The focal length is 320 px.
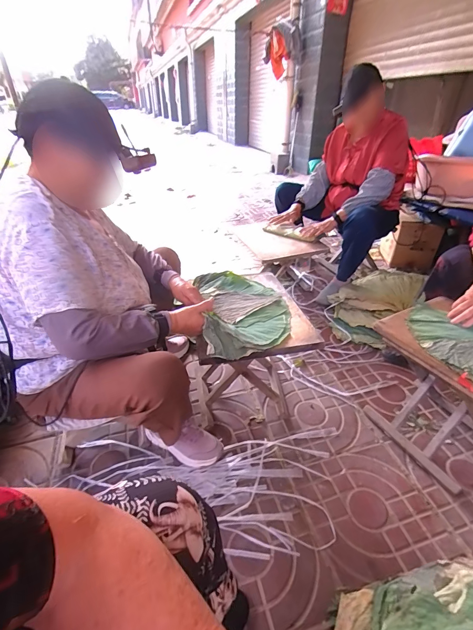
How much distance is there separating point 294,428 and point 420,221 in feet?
4.781

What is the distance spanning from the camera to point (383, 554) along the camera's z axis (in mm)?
733

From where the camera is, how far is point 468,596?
0.431 metres

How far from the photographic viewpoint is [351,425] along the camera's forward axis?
1.016 meters

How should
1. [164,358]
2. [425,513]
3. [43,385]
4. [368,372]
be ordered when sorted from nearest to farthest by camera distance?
[164,358] < [43,385] < [425,513] < [368,372]

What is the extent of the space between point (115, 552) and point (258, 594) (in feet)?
1.944

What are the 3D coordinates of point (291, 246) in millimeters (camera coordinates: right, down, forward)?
(273, -342, 1610)

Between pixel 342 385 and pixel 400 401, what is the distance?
0.190 m

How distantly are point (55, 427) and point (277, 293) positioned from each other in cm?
72.5

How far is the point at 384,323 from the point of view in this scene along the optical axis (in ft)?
3.036

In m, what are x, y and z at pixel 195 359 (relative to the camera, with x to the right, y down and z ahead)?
(-0.165, 0.178, 1.295)

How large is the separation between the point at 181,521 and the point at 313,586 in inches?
22.18

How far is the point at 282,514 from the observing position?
0.800m

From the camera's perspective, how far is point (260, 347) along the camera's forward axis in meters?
0.781

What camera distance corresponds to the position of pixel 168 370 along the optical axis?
0.612 metres

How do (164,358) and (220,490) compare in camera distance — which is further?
(220,490)

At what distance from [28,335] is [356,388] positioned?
1.009 metres

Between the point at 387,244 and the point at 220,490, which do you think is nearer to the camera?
the point at 220,490

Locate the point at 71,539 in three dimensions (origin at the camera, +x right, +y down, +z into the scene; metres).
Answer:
(-0.124, 0.169, 0.243)

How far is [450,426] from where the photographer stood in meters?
0.885

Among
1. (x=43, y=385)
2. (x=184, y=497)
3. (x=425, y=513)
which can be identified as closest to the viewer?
(x=184, y=497)

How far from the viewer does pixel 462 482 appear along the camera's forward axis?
871mm
